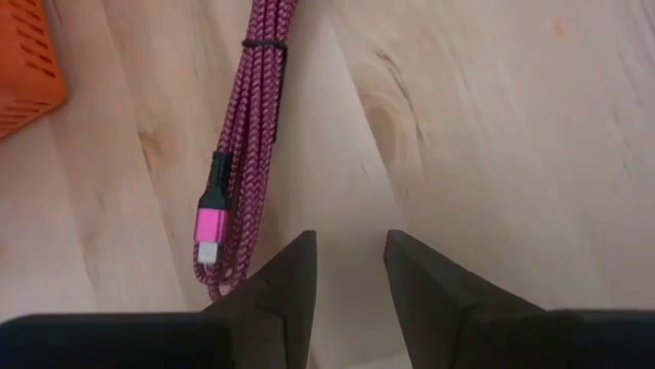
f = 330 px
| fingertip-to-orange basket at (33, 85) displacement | 13cm to the left, then 5cm up, then 4cm forward |
